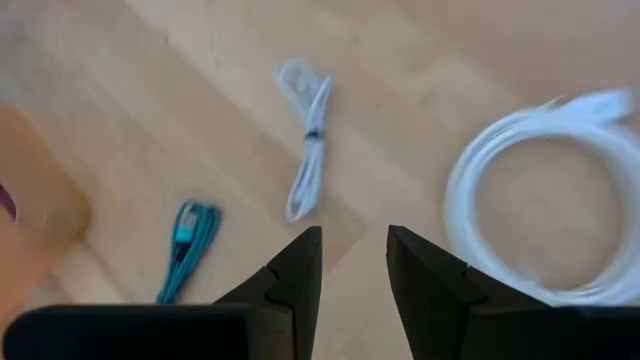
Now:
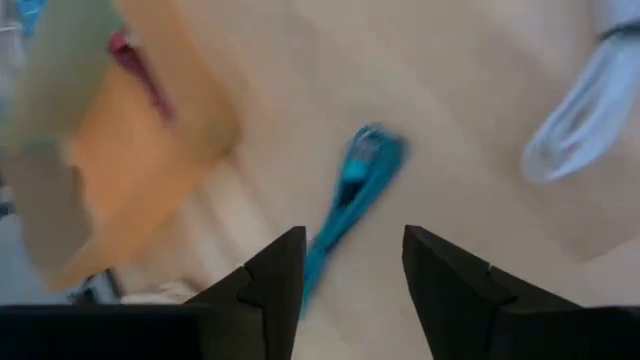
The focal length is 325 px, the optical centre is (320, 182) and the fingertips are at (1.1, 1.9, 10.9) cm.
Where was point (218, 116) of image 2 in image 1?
[69, 206]
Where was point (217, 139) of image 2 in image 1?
[66, 227]
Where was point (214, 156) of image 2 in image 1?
[66, 242]
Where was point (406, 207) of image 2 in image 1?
[225, 256]
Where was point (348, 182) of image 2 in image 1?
[179, 244]
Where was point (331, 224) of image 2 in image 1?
[170, 280]
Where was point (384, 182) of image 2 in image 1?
[205, 240]
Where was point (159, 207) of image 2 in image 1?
[10, 294]
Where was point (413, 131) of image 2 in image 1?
[221, 201]
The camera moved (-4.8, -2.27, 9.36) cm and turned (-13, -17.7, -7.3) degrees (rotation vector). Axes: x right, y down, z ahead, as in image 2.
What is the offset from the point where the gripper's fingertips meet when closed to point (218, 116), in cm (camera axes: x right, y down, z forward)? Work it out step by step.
Match in image 1: (69, 206)
Lens distortion: small, but the shift is too small to rely on once the turn is undone
Estimated depth: about 24.0 cm
Right of the camera = (x - centre x) * depth / focal length = (218 - 320) * 24.0 / 325 = -7.5 cm
Down from the camera = (y - centre y) * depth / focal length = (116 - 182) * 24.0 / 325 = -4.9 cm
From the fingertips = (right, down, depth) - fingertips = (-7.5, -4.9, 24.0) - (1.1, 1.9, 10.9) = (-8.6, -6.8, 13.1) cm
Is that point where the fingertips would close? no
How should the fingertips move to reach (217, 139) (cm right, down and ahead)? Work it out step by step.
Match in image 1: (66, 227)
Lens distortion: small, but the shift is too small to rely on once the turn is undone
Estimated depth: about 24.5 cm
Right of the camera = (x - centre x) * depth / focal length = (217 - 320) * 24.5 / 325 = -7.8 cm
Down from the camera = (y - centre y) * depth / focal length = (139 - 182) * 24.5 / 325 = -3.2 cm
From the fingertips = (right, down, depth) - fingertips = (-7.8, -3.2, 24.5) - (1.1, 1.9, 10.9) = (-8.9, -5.1, 13.6) cm
Is that point where the fingertips would close? no
